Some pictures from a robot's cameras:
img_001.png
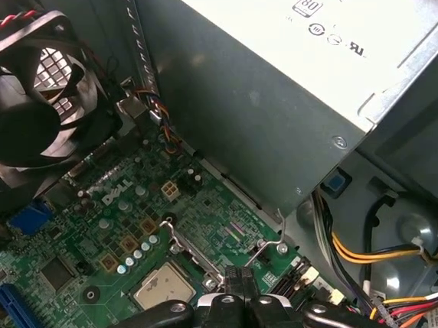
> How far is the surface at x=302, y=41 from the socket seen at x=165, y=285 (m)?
~0.176 metres.
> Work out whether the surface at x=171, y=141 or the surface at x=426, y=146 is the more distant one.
The surface at x=171, y=141.
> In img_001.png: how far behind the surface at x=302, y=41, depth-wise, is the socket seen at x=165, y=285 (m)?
~0.091 metres.
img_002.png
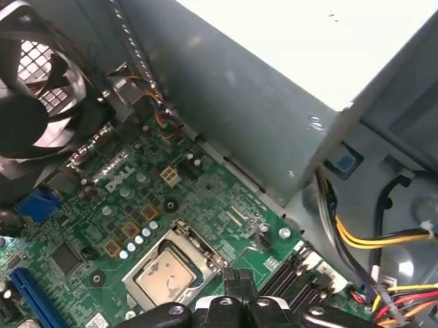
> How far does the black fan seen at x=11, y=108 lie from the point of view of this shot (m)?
~0.148 metres.
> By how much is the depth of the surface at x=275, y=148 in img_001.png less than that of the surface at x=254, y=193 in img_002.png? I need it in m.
0.079 metres.
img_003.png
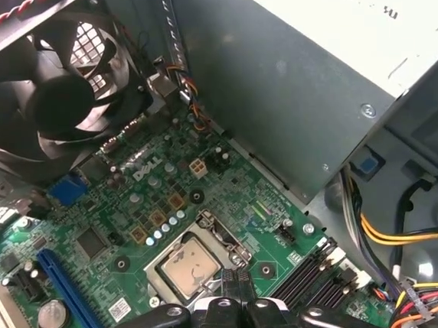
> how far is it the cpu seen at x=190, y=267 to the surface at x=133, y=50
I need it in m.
~0.148 metres.
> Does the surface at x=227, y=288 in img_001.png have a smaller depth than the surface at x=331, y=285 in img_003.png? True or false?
True.
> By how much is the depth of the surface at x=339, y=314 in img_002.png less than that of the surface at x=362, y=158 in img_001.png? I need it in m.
0.168 metres.
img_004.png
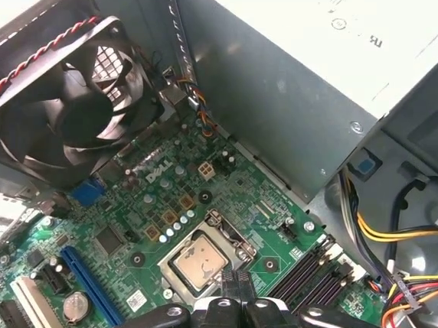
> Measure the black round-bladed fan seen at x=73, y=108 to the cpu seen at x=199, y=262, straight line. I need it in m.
~0.144 metres.
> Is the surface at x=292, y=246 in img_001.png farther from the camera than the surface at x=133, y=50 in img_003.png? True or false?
True.
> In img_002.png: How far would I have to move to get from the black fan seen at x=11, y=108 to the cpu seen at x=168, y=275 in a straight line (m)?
~0.141 metres.
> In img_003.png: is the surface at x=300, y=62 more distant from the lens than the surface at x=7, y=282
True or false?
False.
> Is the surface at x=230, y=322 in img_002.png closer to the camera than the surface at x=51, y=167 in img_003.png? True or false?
True.
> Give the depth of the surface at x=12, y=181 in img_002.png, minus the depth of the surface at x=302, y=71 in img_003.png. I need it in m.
0.055 metres.
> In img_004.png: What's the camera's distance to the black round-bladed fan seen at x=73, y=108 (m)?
~0.169 metres.
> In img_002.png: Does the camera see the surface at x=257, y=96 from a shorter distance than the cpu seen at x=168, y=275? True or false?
True.
